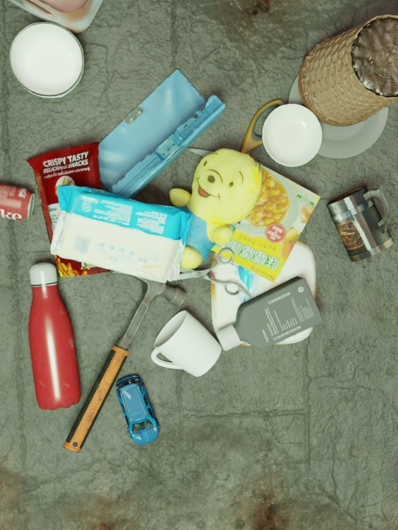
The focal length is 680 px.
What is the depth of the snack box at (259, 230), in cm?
114.7
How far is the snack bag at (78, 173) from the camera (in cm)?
109.2
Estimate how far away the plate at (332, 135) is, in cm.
117.4
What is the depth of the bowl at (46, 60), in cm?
108.3
